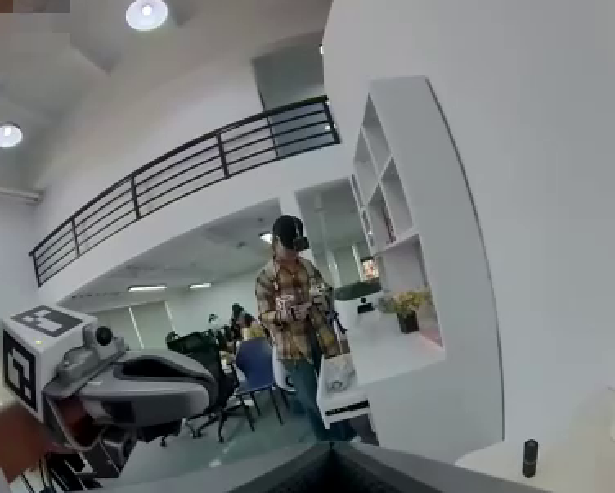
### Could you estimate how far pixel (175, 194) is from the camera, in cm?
That's 346.5 centimeters.

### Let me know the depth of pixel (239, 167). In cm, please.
I'd estimate 341.1 centimeters.

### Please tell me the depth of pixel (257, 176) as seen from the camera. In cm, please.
The depth is 323.0 centimeters.

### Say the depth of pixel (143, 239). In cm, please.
Roughly 335.5 centimeters from the viewpoint.

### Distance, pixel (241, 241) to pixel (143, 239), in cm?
It's about 161.8 centimeters.

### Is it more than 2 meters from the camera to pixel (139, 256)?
yes

